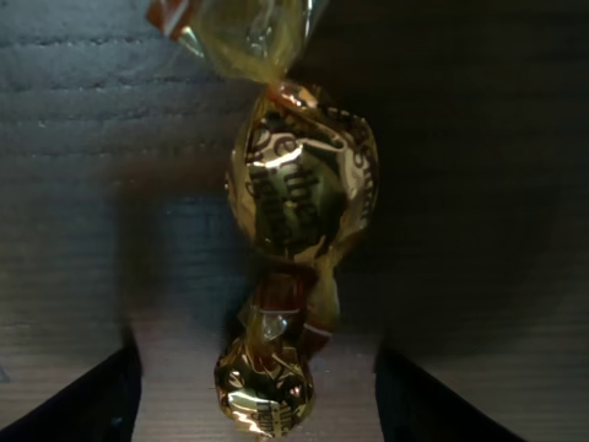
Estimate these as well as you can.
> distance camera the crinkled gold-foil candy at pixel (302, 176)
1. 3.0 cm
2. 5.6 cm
2
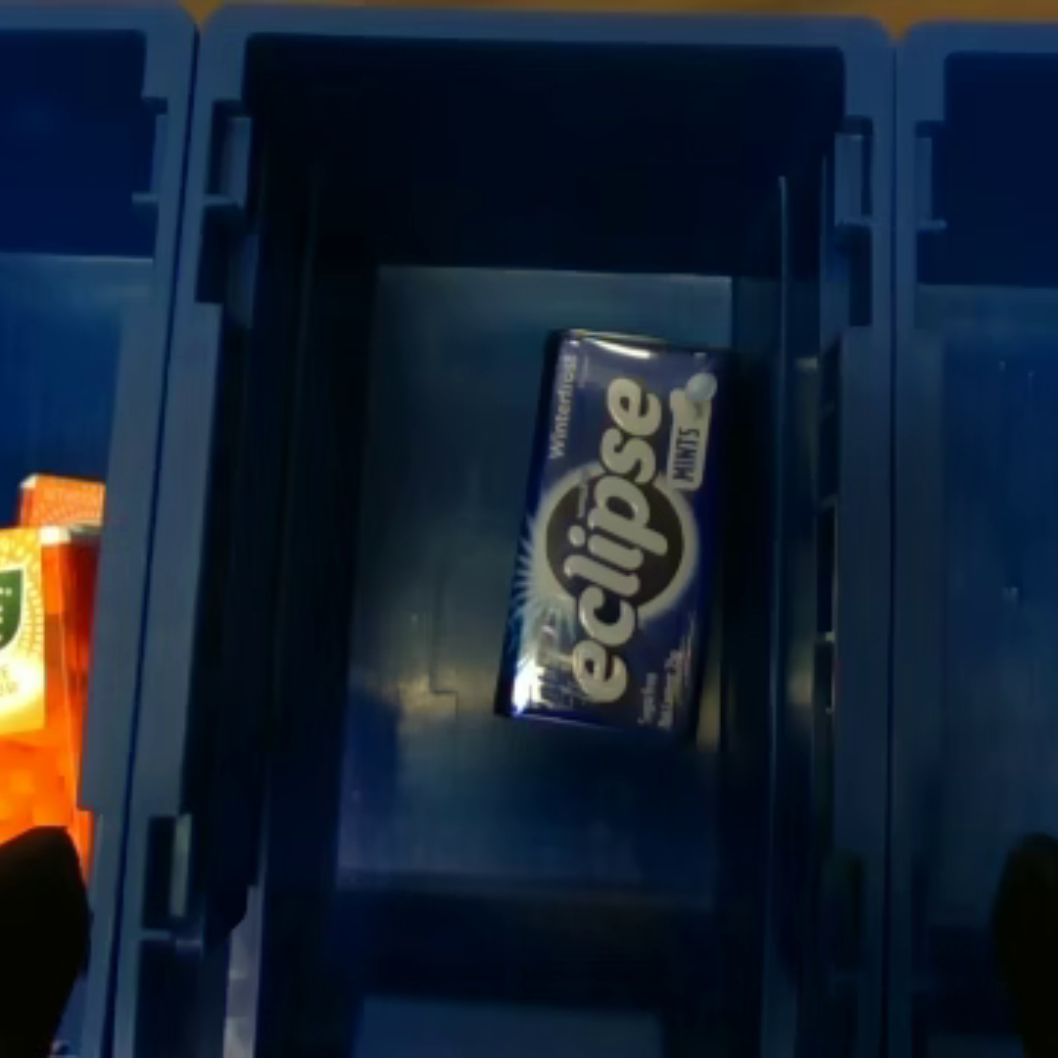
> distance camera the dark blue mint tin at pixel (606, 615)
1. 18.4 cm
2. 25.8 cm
1
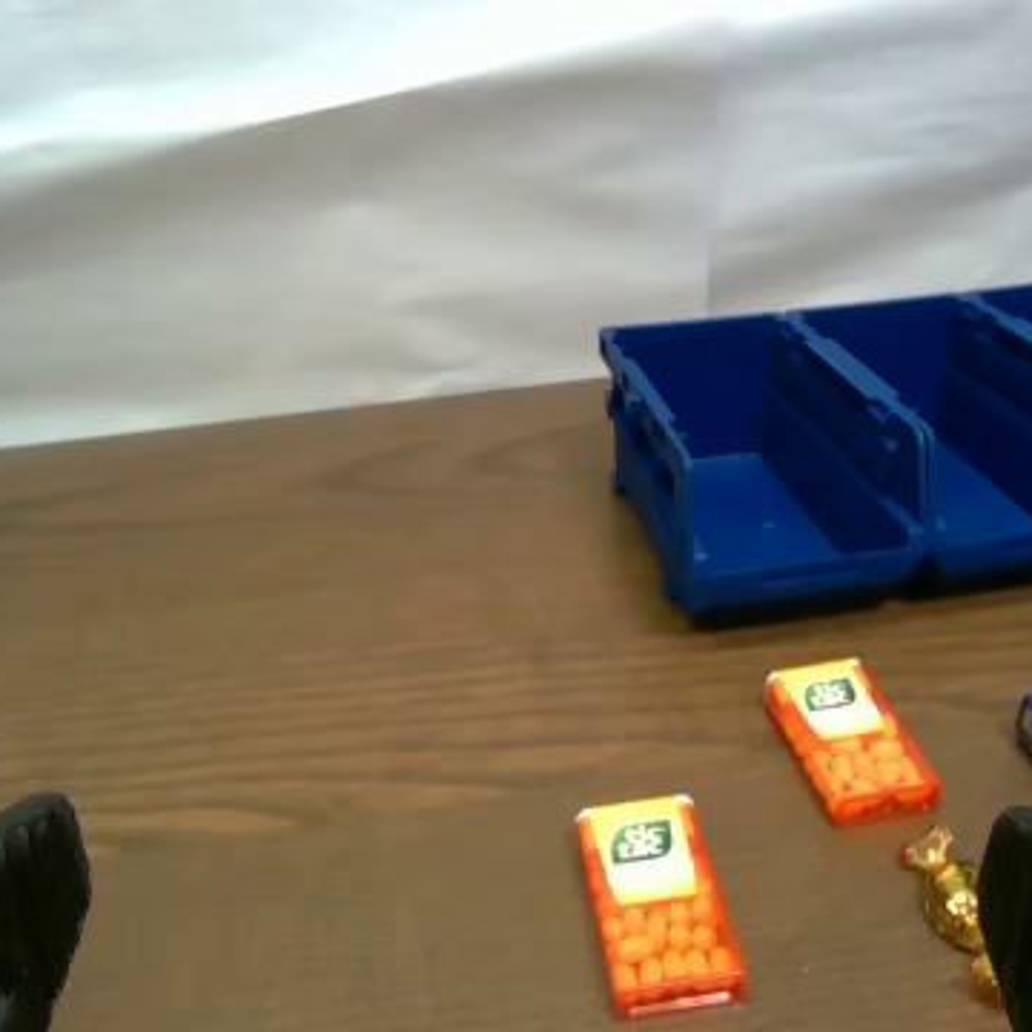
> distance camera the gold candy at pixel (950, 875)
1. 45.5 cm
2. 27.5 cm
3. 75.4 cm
2
